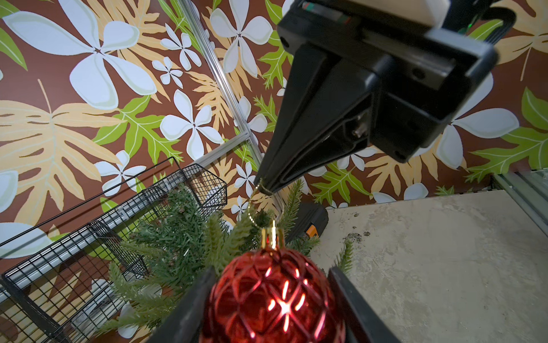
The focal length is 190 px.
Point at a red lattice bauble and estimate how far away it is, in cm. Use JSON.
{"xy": [271, 301], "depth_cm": 6.1}
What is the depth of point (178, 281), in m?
0.178
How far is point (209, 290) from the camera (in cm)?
7.3
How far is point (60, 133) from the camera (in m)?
0.388
